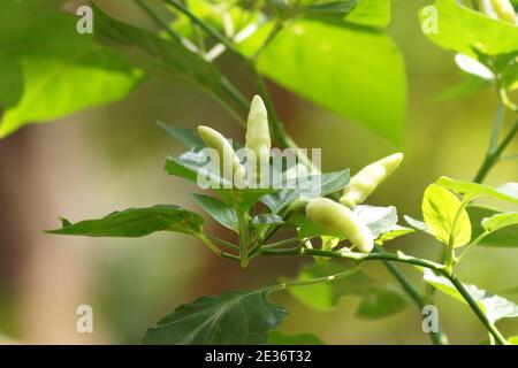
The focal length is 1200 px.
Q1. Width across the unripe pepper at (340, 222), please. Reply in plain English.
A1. For the unripe pepper at (340, 222), the width is 8 millimeters.

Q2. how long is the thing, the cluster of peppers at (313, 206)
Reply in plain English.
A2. Tip to tip, the cluster of peppers at (313, 206) measures about 63 millimeters.

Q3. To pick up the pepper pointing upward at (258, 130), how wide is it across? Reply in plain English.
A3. The pepper pointing upward at (258, 130) is approximately 7 millimeters in width.

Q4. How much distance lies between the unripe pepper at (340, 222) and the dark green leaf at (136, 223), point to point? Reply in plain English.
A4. Measured in 3D, the distance from the unripe pepper at (340, 222) to the dark green leaf at (136, 223) is 63 millimeters.

